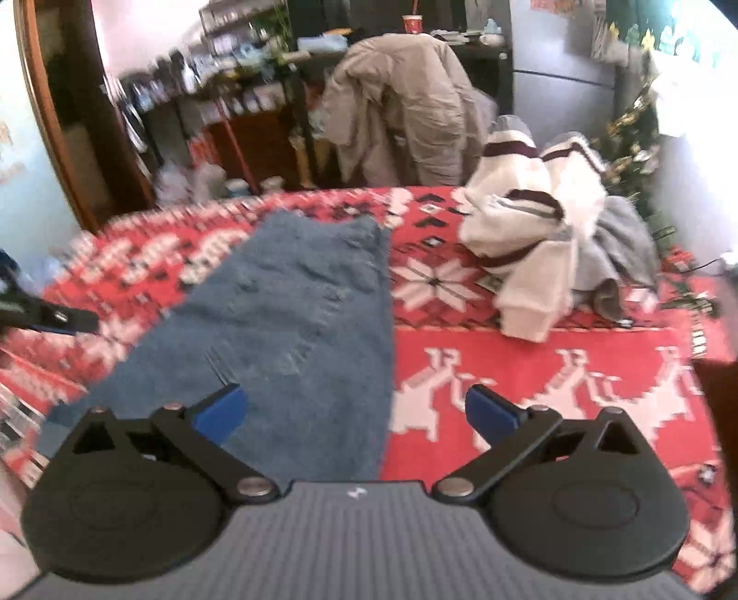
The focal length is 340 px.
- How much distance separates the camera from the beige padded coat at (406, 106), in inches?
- 35.1 inches, roughly.
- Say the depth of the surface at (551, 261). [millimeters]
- The camera is 224 millimeters from the surface at (551, 261).
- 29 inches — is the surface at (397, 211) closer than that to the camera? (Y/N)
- Y
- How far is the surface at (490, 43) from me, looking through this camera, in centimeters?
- I'd estimate 105.2 centimeters.
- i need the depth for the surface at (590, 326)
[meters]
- Approximately 0.260 meters.
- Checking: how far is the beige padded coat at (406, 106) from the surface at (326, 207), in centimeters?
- Looks like 62.1 centimeters.
